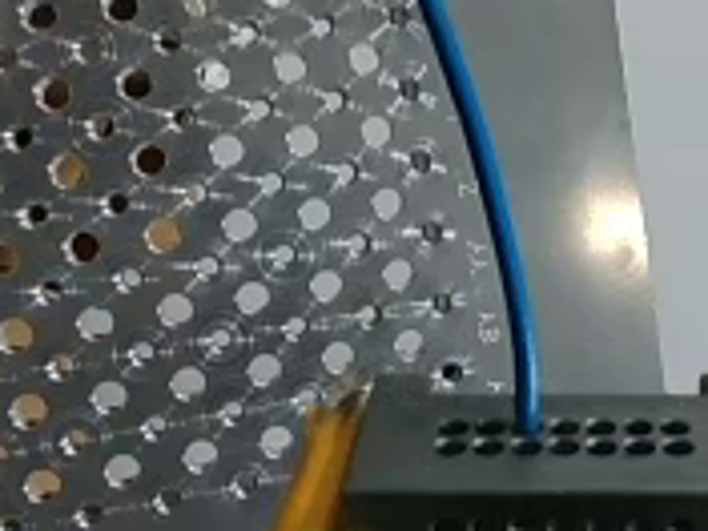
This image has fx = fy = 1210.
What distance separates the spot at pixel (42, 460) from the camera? 332 mm
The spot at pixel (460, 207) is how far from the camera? 336 mm
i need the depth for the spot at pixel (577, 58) 335 mm
